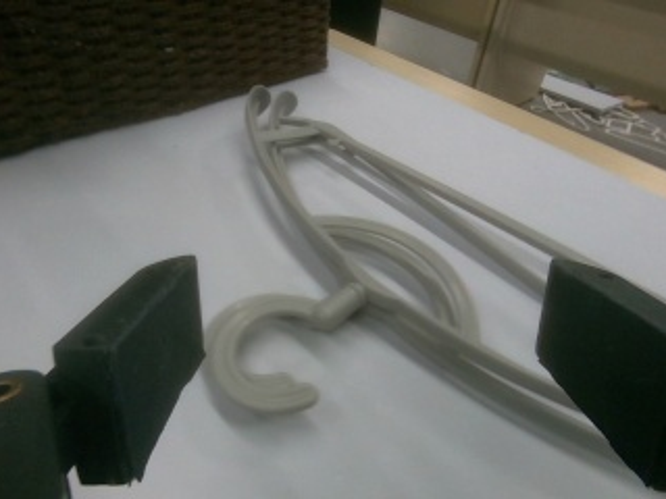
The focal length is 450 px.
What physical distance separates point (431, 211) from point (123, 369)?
272mm

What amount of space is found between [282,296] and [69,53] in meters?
0.247

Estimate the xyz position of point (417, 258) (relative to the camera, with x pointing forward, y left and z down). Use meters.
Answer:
(0.273, -0.051, 0.006)

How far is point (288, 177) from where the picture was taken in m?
0.332

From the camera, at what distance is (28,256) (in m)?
0.260

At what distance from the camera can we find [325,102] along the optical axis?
0.440 m

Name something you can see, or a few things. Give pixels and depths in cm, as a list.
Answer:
- hooks (227, 364): 21.0 cm

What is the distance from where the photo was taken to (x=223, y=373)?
206 mm

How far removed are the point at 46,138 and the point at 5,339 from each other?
189 millimetres

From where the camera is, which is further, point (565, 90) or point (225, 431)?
point (565, 90)

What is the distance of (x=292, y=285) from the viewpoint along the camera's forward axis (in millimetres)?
258

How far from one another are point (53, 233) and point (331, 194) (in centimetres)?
18.2

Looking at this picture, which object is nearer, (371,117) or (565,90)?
(371,117)

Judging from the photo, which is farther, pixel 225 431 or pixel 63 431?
pixel 225 431

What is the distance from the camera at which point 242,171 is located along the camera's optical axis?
13.45 inches

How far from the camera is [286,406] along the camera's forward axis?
0.634ft

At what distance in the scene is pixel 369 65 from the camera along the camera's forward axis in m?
0.522

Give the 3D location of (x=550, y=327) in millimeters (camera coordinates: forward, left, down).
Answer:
(97, -46, 17)
